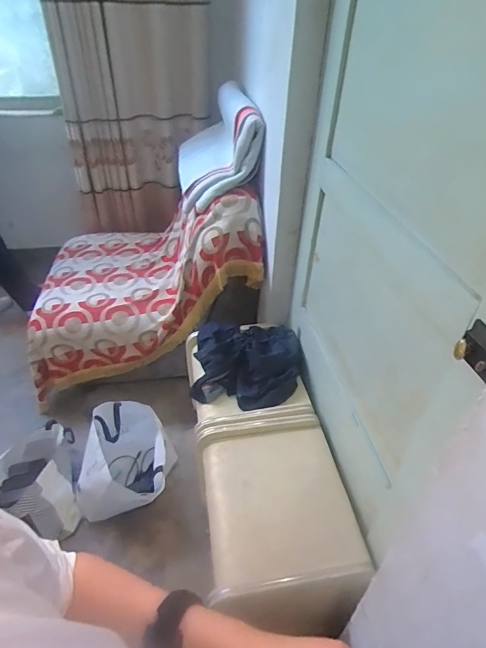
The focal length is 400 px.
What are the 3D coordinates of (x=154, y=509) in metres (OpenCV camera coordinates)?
(-0.337, 0.703, 1.510)

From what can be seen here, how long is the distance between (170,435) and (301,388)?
28.04 inches

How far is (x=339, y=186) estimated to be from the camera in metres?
1.100

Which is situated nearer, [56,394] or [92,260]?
[56,394]

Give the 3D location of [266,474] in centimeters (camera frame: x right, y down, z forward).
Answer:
(6.5, 41.7, 110.7)

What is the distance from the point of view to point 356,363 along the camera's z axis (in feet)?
3.630

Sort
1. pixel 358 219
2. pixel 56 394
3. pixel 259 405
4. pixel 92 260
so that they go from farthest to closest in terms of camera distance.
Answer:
1. pixel 92 260
2. pixel 56 394
3. pixel 259 405
4. pixel 358 219

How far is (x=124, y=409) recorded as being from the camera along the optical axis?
1508 mm

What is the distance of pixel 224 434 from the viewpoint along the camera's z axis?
120.7cm

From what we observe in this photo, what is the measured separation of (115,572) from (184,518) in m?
1.194

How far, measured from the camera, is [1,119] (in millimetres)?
1773

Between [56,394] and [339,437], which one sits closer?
[339,437]

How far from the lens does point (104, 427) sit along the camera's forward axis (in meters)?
1.488

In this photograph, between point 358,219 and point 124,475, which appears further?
point 124,475

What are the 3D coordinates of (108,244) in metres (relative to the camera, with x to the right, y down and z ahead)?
(-0.701, -0.416, 2.080)

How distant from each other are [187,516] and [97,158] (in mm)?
1664

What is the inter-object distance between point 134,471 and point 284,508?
30.78 inches

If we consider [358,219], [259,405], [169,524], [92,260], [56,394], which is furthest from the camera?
[92,260]

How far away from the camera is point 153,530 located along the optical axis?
4.742ft

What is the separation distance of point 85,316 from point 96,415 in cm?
41.0

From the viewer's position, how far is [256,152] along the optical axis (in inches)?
57.29

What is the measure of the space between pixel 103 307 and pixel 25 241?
3.058 feet

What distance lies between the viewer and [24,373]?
182.5 cm
